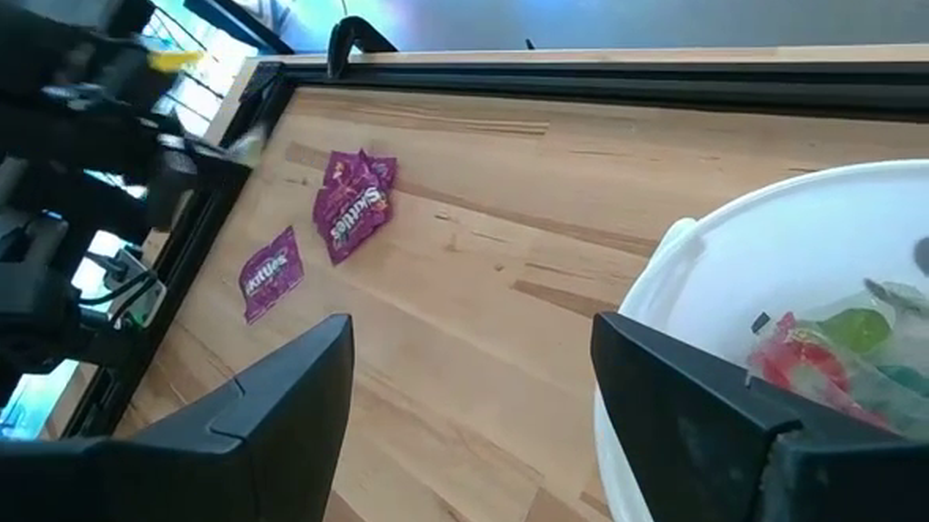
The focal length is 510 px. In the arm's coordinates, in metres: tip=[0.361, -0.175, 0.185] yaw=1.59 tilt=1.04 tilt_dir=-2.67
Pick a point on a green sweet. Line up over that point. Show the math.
Green sweet: at (857, 327)
Where the gripper would land: (696, 446)
Gap right in the picture ~ 0.074 m
Gap up in the picture ~ 0.031 m
Picture right, in the arm's axes = (cos(yaw), sin(yaw)) = (cos(1.59), sin(1.59)) = (-0.019, 1.000)
Picture up, in the arm's axes = (-sin(yaw), cos(yaw)) = (-1.000, -0.019)
Move = gap right * picture right + gap up * picture up = 0.074 * (-0.019, 1.000) + 0.031 * (-1.000, -0.019) = (-0.032, 0.073) m
New position = tip + move = (0.361, -0.175) + (-0.032, 0.073) = (0.329, -0.102) m
Length of the move = sqrt((-0.032)**2 + 0.073**2) = 0.080 m
Lined up before the move (within 0.02 m)? 0.080 >= 0.02, so no
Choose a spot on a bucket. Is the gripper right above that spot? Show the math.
Bucket: at (779, 254)
Where the gripper would land: (696, 446)
Gap right in the picture ~ 0.057 m
Gap up in the picture ~ 0.044 m
Picture right, in the arm's axes = (cos(yaw), sin(yaw)) = (cos(1.59), sin(1.59)) = (-0.019, 1.000)
Picture up, in the arm's axes = (-sin(yaw), cos(yaw)) = (-1.000, -0.019)
Move = gap right * picture right + gap up * picture up = 0.057 * (-0.019, 1.000) + 0.044 * (-1.000, -0.019) = (-0.045, 0.056) m
New position = tip + move = (0.361, -0.175) + (-0.045, 0.056) = (0.316, -0.119) m
Length of the move = sqrt((-0.045)**2 + 0.056**2) = 0.072 m
Lined up (within 0.02 m)? 0.072 >= 0.02, so no
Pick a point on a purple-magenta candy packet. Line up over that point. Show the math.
Purple-magenta candy packet: at (352, 208)
Where the gripper would land: (696, 446)
Gap right in the picture ~ -0.228 m
Gap up in the picture ~ 0.216 m
Picture right, in the arm's axes = (cos(yaw), sin(yaw)) = (cos(1.59), sin(1.59)) = (-0.019, 1.000)
Picture up, in the arm's axes = (-sin(yaw), cos(yaw)) = (-1.000, -0.019)
Move = gap right * picture right + gap up * picture up = -0.228 * (-0.019, 1.000) + 0.216 * (-1.000, -0.019) = (-0.212, -0.232) m
New position = tip + move = (0.361, -0.175) + (-0.212, -0.232) = (0.149, -0.407) m
Length of the move = sqrt((-0.212)**2 + (-0.232)**2) = 0.314 m
Lined up before the move (within 0.02 m)? 0.314 >= 0.02, so no
